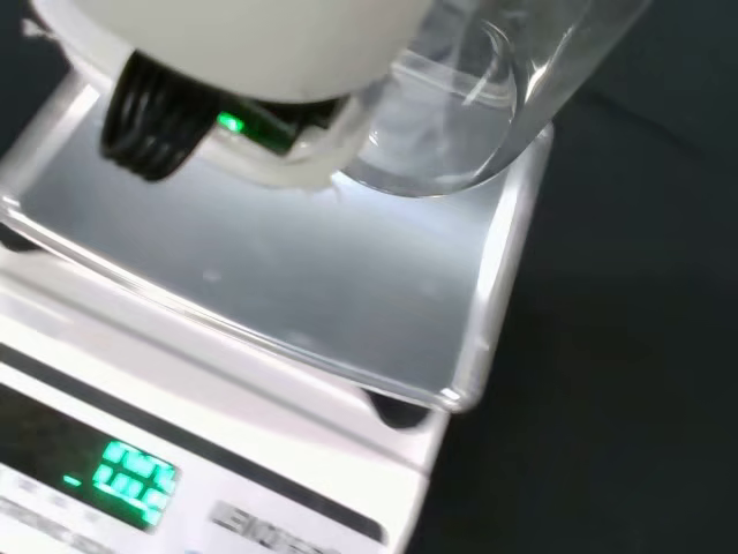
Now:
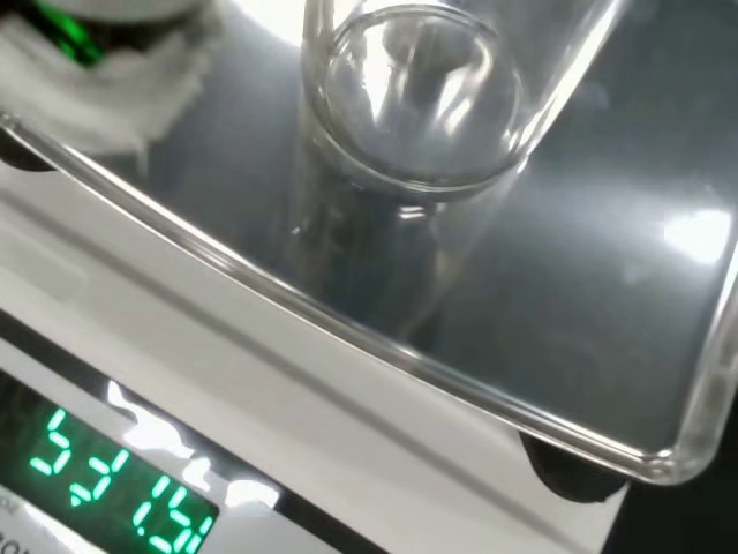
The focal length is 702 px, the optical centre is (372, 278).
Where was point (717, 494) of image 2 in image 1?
[493, 420]
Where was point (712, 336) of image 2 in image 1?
[469, 321]
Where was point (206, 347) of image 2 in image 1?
[160, 368]
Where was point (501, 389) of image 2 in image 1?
[349, 367]
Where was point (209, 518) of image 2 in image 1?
[175, 477]
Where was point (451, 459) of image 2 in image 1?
[326, 418]
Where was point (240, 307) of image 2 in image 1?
[179, 340]
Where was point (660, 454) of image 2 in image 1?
[444, 392]
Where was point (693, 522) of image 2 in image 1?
[479, 438]
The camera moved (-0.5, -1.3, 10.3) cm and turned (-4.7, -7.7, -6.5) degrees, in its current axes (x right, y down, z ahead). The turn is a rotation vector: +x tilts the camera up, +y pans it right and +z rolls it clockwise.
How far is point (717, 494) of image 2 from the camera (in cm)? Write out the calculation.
In image 1: (493, 420)
Lens distortion: small
Without the rotation = (493, 420) rotated by (4.7, 7.7, 6.5) degrees = (576, 383)
Parallax in x = 576 - 717 = -141 px
Pixels from centre = 576 - 372 = 204 px
Depth = (focal length × move right - pixels from centre × move ahead) / parallax = (702 × (-0.5) - 204 × 10.3) / (-141) = (-351 - 2101.2) / (-141) = -2452.2 / (-141) = 17.4 cm
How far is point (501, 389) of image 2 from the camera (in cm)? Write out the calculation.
In image 1: (349, 367)
Lens distortion: small
Without the rotation = (349, 367) rotated by (4.7, 7.7, 6.5) degrees = (437, 311)
Parallax in y = 311 - 389 = -78 px
Pixels from centre = 311 - 278 = 33 px
Depth = (focal length × move down - pixels from centre × move ahead) / parallax = (702 × (-1.3) - 33 × 10.3) / (-78) = (-912.6 - 339.9) / (-78) = -1252.5 / (-78) = 16.1 cm
